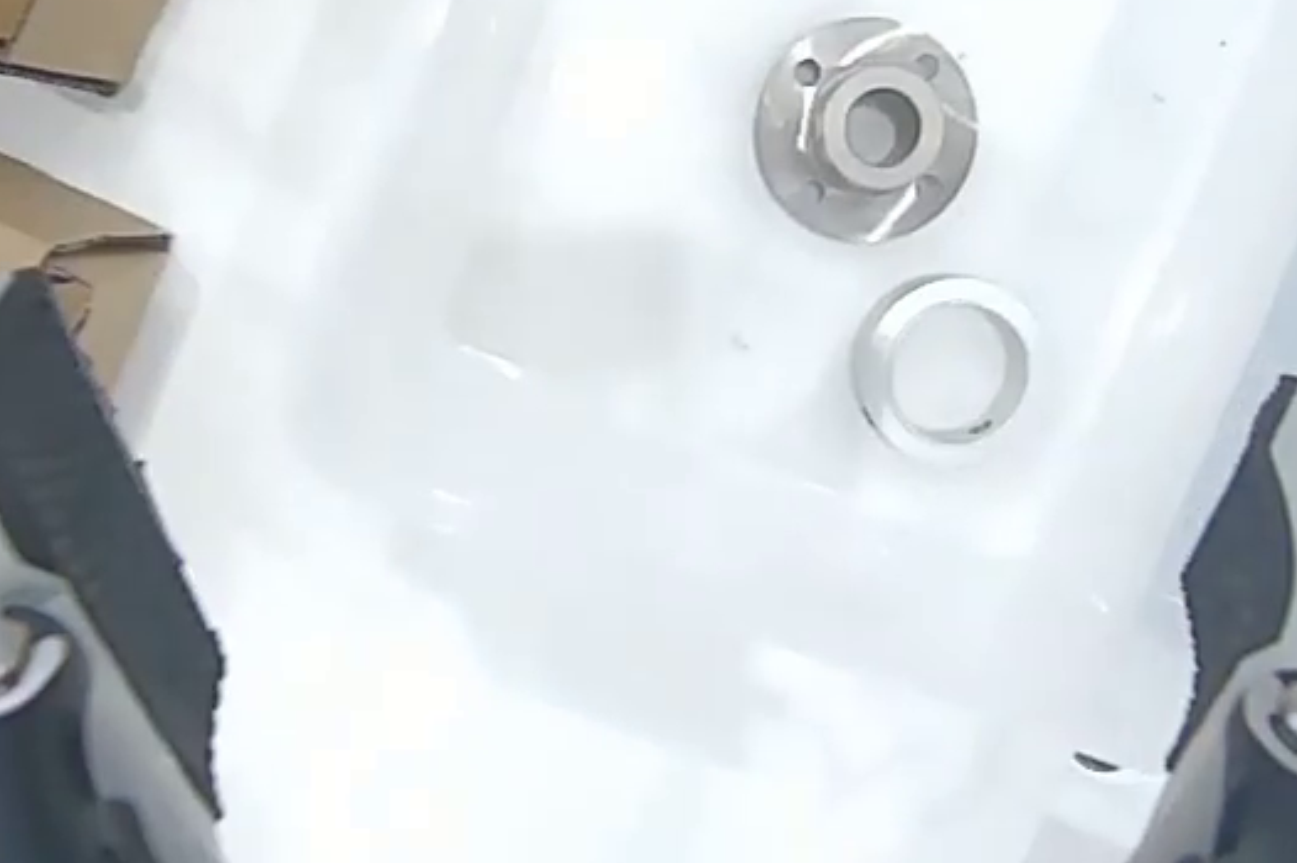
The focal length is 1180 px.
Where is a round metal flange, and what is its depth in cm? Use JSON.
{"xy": [866, 131], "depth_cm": 28.3}
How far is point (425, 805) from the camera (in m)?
0.32
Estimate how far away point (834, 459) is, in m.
0.31
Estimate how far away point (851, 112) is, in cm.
28.3
